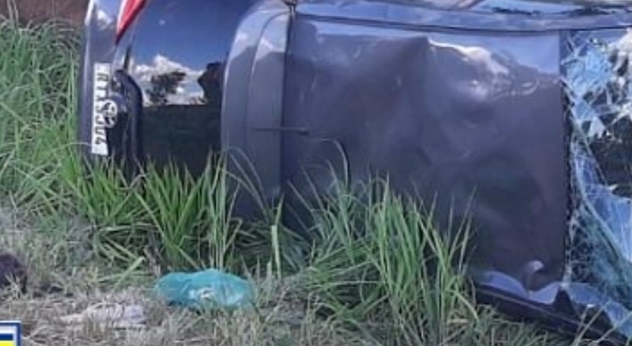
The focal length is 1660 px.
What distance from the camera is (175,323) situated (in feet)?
17.2

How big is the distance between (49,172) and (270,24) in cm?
156

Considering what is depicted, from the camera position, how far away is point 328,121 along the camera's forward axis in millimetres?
5547

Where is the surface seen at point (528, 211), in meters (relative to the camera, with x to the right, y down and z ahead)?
(0.64, 0.12, 4.98)

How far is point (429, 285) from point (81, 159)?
67.1 inches

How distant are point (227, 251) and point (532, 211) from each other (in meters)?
1.29

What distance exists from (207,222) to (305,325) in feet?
2.71

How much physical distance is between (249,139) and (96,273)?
732mm

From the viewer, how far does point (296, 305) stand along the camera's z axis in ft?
17.8

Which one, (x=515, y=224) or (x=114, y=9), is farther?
(x=114, y=9)

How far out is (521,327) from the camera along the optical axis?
16.8 ft

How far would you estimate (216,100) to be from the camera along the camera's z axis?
5881 mm

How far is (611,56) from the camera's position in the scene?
15.9 ft

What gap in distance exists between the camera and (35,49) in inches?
357

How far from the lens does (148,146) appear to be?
6037 millimetres

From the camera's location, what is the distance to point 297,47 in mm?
5703

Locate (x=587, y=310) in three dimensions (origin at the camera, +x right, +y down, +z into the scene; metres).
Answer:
(0.79, 0.40, 4.83)

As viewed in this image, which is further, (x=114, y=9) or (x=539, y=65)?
(x=114, y=9)

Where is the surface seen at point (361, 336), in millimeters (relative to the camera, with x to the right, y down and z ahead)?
(144, 518, 5298)

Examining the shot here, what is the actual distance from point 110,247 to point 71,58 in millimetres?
3058

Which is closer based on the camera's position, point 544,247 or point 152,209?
point 544,247
